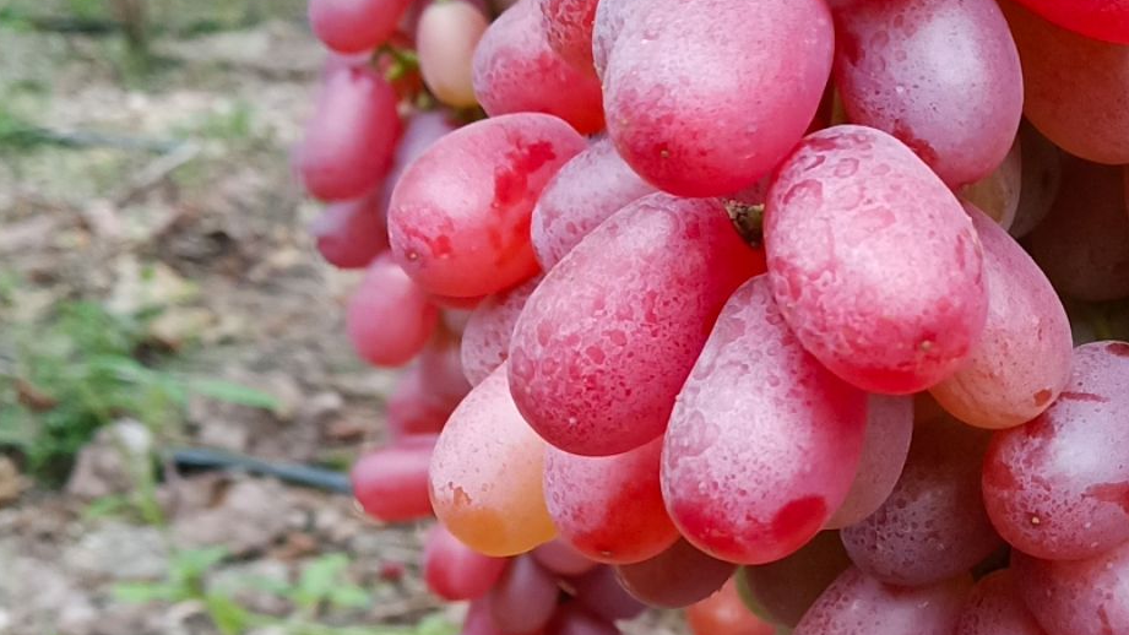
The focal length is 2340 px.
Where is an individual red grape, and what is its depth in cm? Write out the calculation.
Position in the image: (758, 435)
Edge pixels: (752, 282), (763, 559)
Span in the image = sqrt((763 - 752)^2 + (559 - 282)^2) = 277 px
True span ≈ 2.7 cm
Distance from the camera = focal length * true span / span in the image = 2340 * 2.7 / 277 = 22.8 cm
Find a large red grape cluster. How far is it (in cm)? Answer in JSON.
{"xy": [1007, 316], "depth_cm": 23.9}
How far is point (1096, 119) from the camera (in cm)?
25.0
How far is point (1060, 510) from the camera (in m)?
0.250
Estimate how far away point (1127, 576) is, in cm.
25.7
